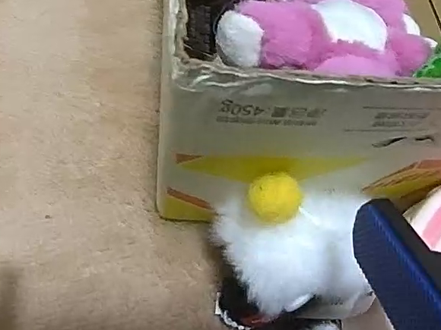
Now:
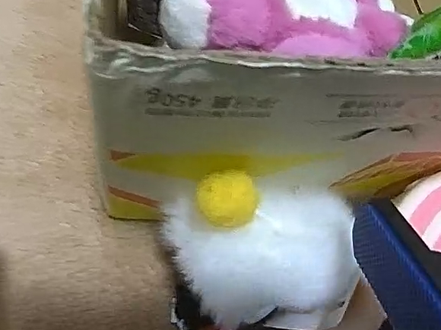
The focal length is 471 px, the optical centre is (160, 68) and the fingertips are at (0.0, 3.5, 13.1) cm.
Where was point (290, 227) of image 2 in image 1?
[327, 224]
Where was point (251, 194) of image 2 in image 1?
[296, 193]
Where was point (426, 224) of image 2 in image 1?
out of view
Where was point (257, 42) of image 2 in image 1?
[300, 62]
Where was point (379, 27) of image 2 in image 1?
[405, 49]
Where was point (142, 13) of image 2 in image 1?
[195, 33]
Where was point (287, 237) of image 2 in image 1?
[325, 232]
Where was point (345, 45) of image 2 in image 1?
[376, 66]
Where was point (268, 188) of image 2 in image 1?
[310, 189]
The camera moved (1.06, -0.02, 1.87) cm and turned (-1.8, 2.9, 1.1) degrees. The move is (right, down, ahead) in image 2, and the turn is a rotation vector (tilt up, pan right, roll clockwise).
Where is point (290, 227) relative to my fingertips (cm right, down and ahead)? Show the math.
Match in image 1: (327, 224)
Lens distortion: too large to triangulate
Depth ≈ 12.2 cm
Right of the camera ≈ 3.6 cm
Down from the camera ≈ 4.4 cm
Offset = (right, down, depth) - fingertips = (3.6, 4.4, 12.2) - (0.0, 3.5, 13.1) = (3.6, 0.9, -0.9) cm
If I closed now, would that point be between the fingertips? maybe
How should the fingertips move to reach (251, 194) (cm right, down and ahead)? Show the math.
Match in image 1: (296, 193)
Lens distortion: too large to triangulate
Depth ≈ 11.7 cm
Right of the camera ≈ 2.3 cm
Down from the camera ≈ 3.3 cm
Offset = (right, down, depth) - fingertips = (2.3, 3.3, 11.7) - (0.0, 3.5, 13.1) = (2.3, -0.2, -1.4) cm
If I closed now, would that point be between the fingertips? maybe
